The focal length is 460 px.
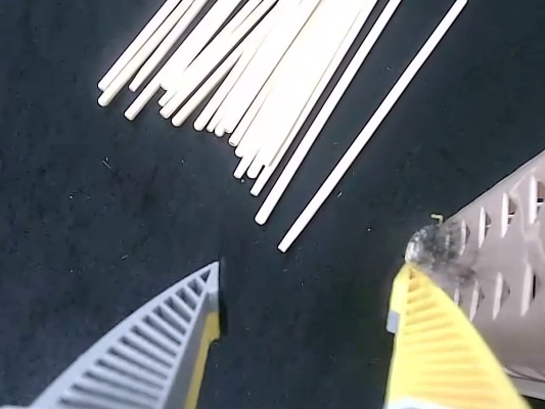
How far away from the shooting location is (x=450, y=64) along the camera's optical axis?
278 mm

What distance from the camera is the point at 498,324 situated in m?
0.151

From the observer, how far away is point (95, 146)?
0.250m

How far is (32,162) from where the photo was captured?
0.805 ft

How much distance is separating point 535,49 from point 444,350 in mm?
254

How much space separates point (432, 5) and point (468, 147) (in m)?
0.093

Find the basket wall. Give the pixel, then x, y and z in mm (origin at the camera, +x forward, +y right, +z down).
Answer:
(535,258), at (139, 75, 15)

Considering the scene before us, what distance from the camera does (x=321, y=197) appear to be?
250 mm

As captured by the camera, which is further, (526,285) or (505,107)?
(505,107)

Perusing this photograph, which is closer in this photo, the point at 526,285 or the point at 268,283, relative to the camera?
the point at 526,285

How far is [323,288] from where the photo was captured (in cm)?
23.8

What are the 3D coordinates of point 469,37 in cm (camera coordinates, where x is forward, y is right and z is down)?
(28.4, 11.7, -9.9)

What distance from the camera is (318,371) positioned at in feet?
0.747

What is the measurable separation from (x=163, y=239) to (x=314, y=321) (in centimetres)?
8.7

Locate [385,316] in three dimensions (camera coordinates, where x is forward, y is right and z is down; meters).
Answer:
(0.236, 0.056, 0.056)

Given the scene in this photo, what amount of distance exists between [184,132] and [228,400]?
0.140 m

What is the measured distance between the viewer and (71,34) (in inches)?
10.56
